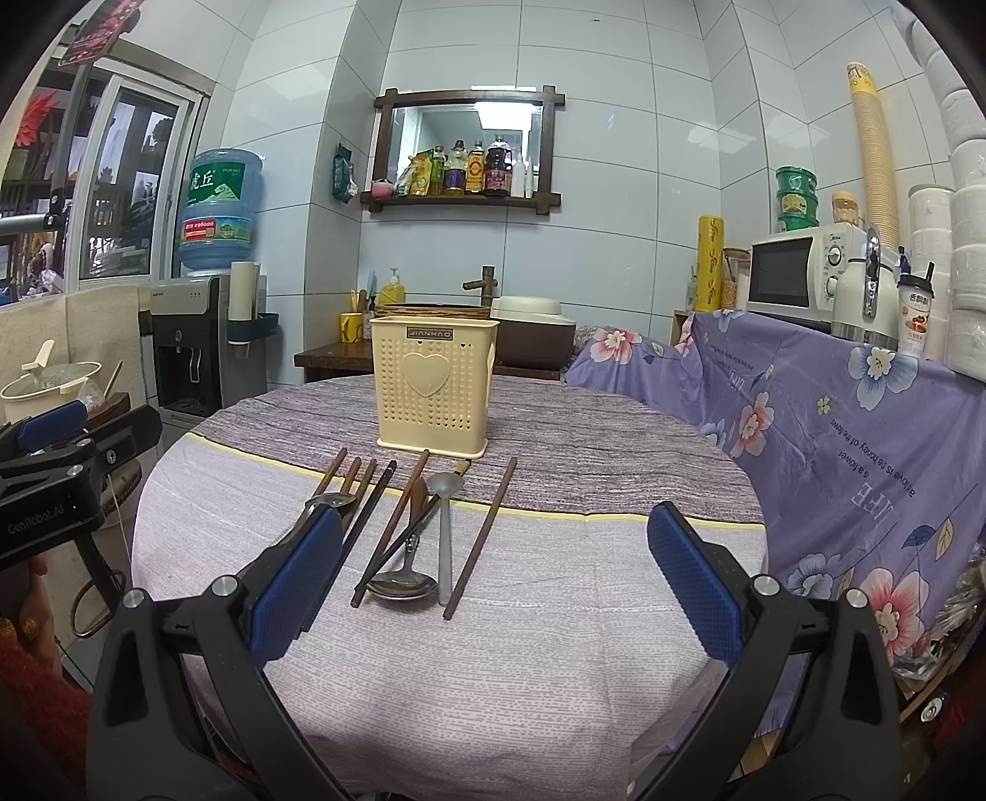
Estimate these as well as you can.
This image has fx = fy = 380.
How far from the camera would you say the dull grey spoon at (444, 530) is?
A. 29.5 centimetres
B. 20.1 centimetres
A
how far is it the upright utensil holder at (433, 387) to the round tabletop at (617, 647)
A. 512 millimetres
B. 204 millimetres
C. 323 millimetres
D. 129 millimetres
C
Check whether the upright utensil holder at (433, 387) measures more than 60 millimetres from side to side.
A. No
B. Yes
B
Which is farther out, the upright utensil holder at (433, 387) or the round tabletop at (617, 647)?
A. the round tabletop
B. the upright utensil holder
B
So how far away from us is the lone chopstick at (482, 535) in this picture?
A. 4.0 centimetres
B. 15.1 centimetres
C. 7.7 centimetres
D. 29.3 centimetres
D
